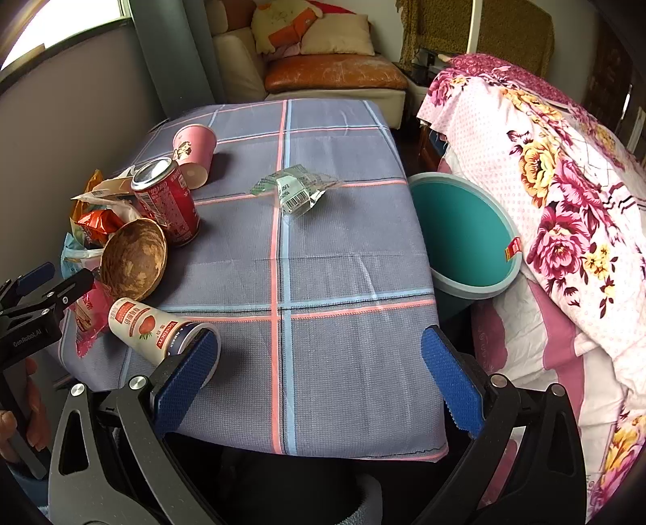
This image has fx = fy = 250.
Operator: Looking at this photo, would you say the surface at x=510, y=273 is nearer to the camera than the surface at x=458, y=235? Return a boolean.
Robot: true
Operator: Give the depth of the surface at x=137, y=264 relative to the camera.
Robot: 24.7 cm
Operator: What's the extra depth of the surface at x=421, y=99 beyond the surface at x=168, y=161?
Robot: 88.5 cm
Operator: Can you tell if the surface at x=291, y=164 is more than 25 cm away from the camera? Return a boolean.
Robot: true
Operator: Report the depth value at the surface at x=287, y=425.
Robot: 16.3 cm
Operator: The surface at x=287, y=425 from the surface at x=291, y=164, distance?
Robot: 31.1 cm
